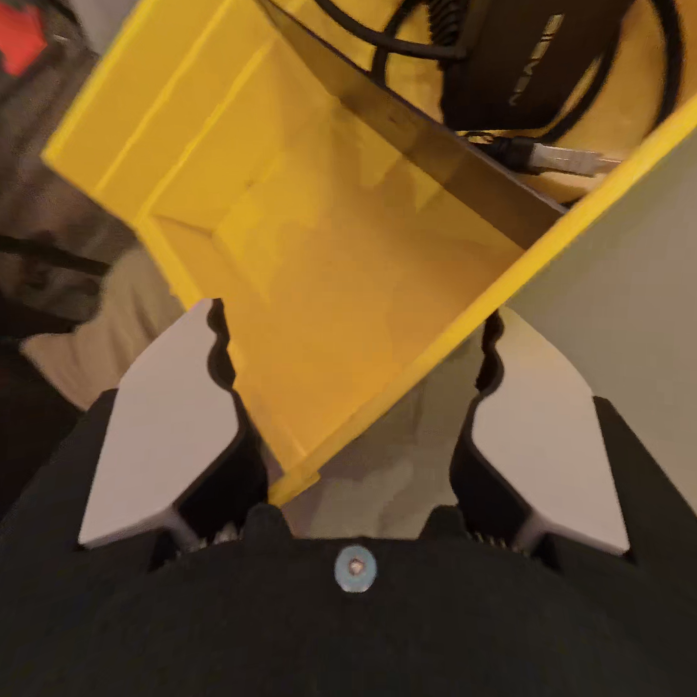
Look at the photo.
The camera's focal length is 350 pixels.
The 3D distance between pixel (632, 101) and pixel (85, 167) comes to 27.2 cm.
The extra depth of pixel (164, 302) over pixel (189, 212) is 7.8 cm.
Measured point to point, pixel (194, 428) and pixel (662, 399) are 18.2 cm apart.
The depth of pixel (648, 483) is 6.6 cm.
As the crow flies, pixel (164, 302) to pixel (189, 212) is 10.8 cm.
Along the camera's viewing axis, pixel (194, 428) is 7.6 cm out.
